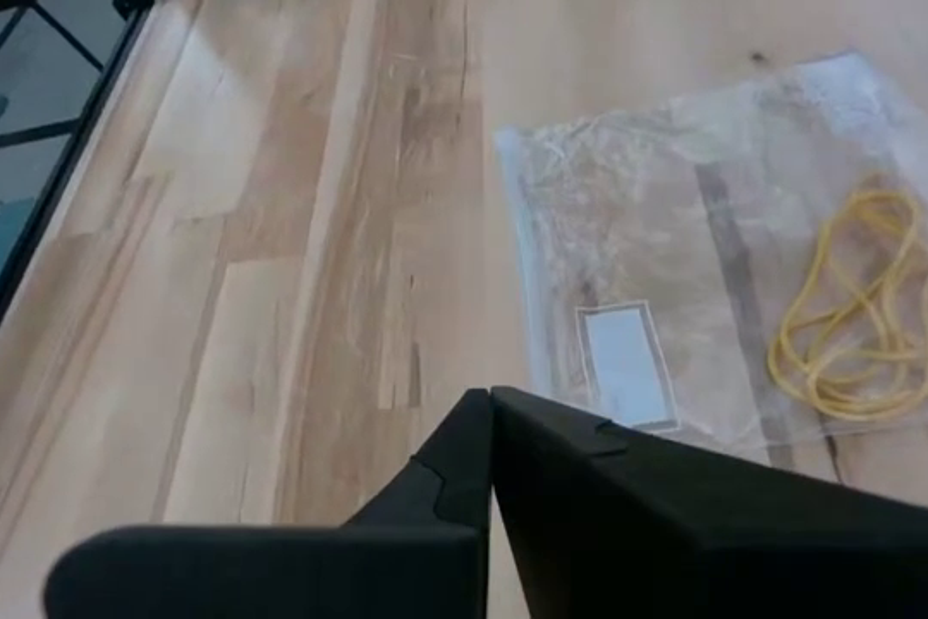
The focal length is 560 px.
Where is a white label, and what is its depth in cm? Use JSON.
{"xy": [626, 367], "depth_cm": 20.1}
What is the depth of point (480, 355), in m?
0.219
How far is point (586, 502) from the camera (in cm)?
6.3
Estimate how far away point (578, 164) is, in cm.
25.2
